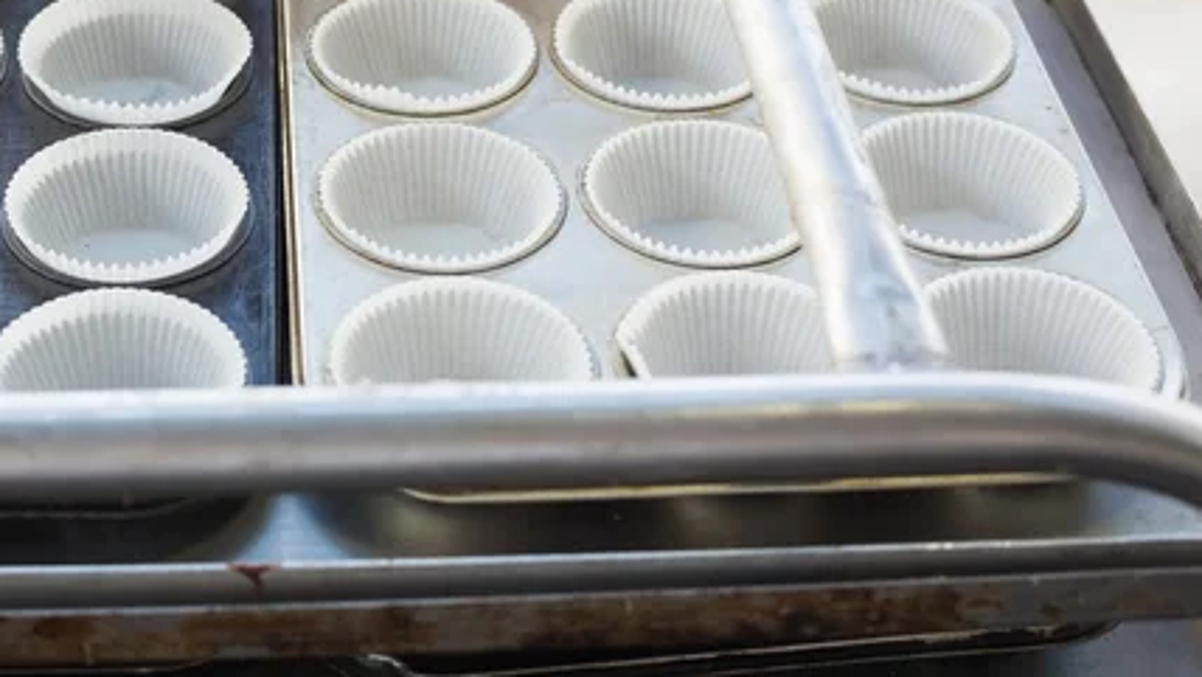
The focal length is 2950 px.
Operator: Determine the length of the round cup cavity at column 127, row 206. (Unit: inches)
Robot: 2.8 in
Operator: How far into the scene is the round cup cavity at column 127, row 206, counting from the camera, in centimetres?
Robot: 88.0 cm
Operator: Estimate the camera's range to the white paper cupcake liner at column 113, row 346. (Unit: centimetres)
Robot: 81.9 cm
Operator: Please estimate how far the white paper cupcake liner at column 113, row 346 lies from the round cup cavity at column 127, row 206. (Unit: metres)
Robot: 0.071 m
